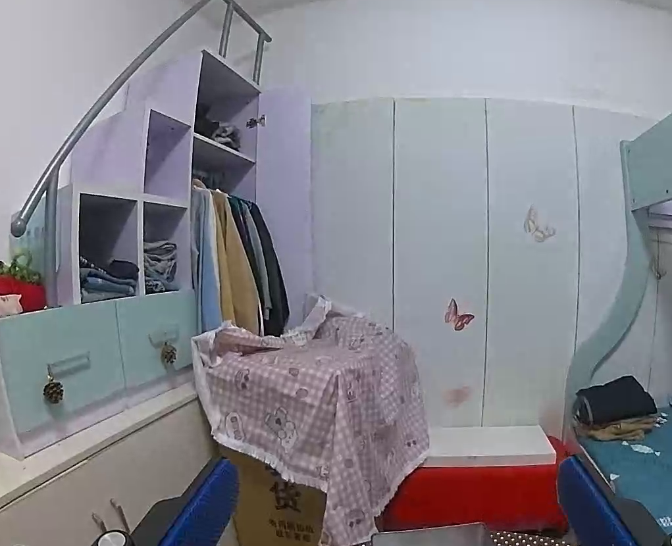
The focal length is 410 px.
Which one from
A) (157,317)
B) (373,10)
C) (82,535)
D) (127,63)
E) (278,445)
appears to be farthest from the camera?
(373,10)

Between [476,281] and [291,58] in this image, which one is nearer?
[476,281]

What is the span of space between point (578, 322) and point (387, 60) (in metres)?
1.479

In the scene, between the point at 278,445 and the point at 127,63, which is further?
the point at 127,63

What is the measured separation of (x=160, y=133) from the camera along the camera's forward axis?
1.320 meters

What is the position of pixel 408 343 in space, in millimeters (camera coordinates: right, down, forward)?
(311, 303, 1720)

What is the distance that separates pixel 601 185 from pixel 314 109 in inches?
52.67

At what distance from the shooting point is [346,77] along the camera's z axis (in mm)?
1808

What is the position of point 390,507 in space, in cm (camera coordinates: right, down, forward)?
(19.1, 89.8, 137.6)

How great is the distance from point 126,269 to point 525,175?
1533mm

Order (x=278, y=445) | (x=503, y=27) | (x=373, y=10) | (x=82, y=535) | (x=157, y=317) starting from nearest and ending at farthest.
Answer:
(x=82, y=535), (x=278, y=445), (x=157, y=317), (x=503, y=27), (x=373, y=10)

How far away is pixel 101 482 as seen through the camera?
713mm

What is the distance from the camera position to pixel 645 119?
1.397 meters

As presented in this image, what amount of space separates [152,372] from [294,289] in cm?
80.3

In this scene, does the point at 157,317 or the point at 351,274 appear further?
the point at 351,274

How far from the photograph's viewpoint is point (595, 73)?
4.849ft

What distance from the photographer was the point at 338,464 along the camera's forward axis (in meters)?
0.937

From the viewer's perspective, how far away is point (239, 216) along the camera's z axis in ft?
5.093

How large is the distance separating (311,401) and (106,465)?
1.800 feet

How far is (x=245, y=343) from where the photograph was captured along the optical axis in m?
1.282

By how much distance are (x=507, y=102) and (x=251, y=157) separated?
1.163 m

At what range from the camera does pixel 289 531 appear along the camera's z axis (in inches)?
43.04

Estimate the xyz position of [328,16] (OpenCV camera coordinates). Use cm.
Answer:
(-9.7, -135.4, 183.9)
